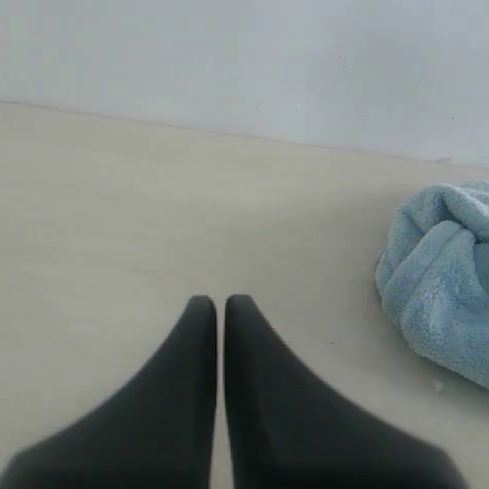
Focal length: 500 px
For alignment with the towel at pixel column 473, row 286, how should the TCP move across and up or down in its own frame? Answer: To center the towel at pixel column 473, row 286 on the tool axis, the gripper moves 6.7 in right and 3.6 in down.
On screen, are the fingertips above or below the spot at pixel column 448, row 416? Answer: In the camera image, the fingertips are above the spot at pixel column 448, row 416.
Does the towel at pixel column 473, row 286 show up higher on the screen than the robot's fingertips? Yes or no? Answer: Yes.
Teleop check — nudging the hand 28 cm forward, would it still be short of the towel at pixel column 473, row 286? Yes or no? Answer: no
